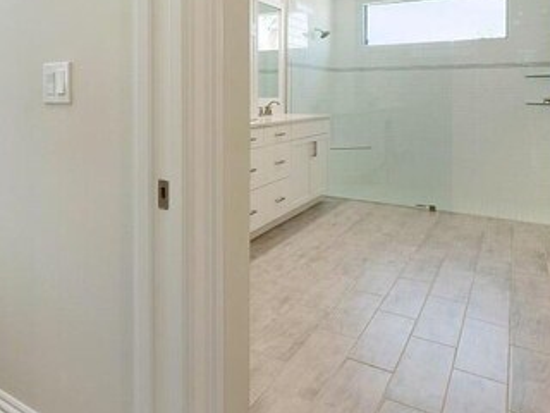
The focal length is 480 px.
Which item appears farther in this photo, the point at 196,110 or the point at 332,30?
the point at 332,30

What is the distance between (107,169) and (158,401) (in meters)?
0.48

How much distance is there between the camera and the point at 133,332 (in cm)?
100

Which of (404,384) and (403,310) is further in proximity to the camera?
(403,310)

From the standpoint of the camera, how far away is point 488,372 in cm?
200

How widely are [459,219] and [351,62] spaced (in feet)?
5.61

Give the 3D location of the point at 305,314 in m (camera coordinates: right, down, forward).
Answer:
(0.11, 0.48, 2.35)

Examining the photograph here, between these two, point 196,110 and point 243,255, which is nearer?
point 196,110

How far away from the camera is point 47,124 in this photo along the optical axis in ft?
3.59

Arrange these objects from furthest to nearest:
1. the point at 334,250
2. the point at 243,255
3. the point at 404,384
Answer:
the point at 334,250
the point at 404,384
the point at 243,255

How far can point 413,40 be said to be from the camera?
4540mm

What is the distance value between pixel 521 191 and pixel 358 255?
1988mm

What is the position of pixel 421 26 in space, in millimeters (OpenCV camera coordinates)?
(1282, -1649, 4509)

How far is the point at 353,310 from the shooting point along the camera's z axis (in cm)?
243

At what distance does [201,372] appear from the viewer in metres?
0.93

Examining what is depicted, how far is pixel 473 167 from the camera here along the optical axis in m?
4.63

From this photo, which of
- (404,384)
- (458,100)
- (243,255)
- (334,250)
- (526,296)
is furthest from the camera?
(458,100)

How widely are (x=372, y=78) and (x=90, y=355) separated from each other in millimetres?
4137

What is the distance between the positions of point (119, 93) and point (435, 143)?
4.09 m

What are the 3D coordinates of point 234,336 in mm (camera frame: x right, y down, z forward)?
(-94, 263, 1021)

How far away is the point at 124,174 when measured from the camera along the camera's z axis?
0.98 meters

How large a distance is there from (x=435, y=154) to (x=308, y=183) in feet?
4.16

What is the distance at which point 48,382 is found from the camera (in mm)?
1198
